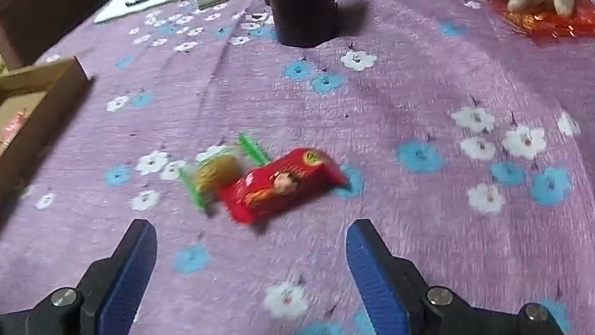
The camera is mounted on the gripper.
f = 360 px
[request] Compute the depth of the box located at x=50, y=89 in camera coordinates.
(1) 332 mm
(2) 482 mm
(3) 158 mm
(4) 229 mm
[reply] 1
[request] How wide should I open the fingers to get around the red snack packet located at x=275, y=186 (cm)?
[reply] 2.6 cm
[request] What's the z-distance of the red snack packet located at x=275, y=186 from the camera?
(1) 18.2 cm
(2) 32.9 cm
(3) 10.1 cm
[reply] 1
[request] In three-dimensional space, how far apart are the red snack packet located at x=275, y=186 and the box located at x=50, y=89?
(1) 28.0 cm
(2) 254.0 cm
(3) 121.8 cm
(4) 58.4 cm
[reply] 1
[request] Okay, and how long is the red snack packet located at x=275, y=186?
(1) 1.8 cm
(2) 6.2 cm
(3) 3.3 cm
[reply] 2
